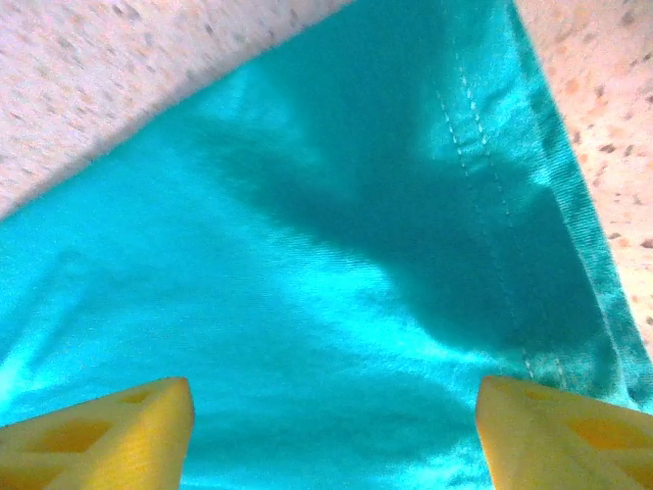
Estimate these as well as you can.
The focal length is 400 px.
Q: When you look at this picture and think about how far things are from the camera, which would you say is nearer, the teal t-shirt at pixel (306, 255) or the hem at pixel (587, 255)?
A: the hem
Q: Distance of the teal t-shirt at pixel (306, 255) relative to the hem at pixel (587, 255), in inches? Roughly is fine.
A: around 3 in
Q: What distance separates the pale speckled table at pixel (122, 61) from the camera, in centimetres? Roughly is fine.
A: around 14 cm
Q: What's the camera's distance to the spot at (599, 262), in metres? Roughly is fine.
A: around 0.10 m
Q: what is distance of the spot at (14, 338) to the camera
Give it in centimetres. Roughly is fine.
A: around 19 cm
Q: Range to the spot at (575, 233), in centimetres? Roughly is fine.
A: around 10 cm
